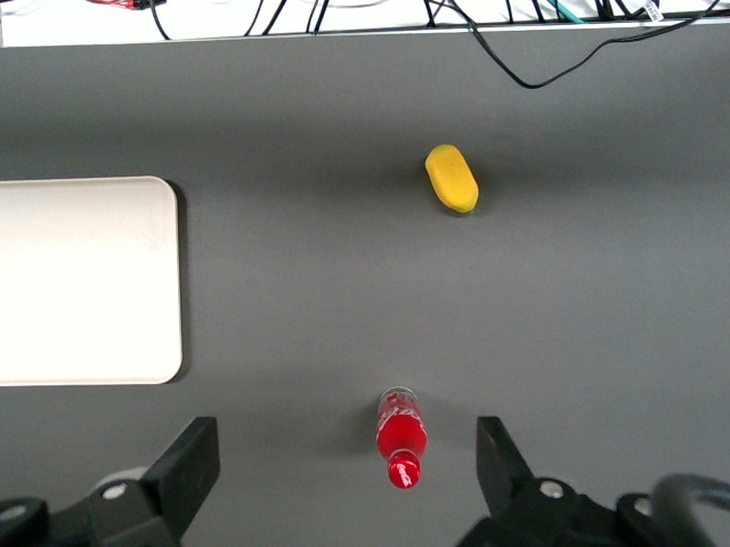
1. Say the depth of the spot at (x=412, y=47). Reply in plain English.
From the lens, the spot at (x=412, y=47) is about 55.1 cm away.
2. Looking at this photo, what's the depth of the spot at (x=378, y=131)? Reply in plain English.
The camera sees the spot at (x=378, y=131) at a depth of 55.4 cm.
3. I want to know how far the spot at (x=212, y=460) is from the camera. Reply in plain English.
The scene depth at the spot at (x=212, y=460) is 13.9 cm.
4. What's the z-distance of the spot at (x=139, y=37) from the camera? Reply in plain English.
Measured from the camera, the spot at (x=139, y=37) is 56.6 cm away.
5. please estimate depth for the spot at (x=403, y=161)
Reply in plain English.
The spot at (x=403, y=161) appears at a camera distance of 55.4 cm.
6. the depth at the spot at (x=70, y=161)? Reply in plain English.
The spot at (x=70, y=161) lies at roughly 56.6 cm from the camera.
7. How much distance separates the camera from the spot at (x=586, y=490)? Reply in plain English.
The distance between the camera and the spot at (x=586, y=490) comes out to 55.4 cm.
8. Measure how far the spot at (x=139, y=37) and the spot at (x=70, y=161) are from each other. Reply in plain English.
A string stretched from the spot at (x=139, y=37) to the spot at (x=70, y=161) would measure 18.5 cm.
